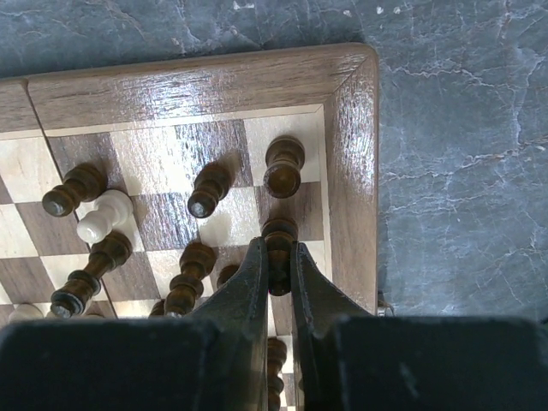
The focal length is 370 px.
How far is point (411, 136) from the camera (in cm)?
17.8
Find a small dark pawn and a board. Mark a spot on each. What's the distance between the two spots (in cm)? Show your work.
Small dark pawn: pixel (82, 187), depth ≈ 15.7 cm
Board: pixel (145, 120), depth ≈ 15.5 cm
Difference across the image ≈ 3.9 cm
Depth difference = 15.7 − 15.5 = 0.2 cm
Distance = √(difference across the image² + depth difference²) = √(3.9² + 0.2²) = 3.9 cm
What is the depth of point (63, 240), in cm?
18.5
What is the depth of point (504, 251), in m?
0.204
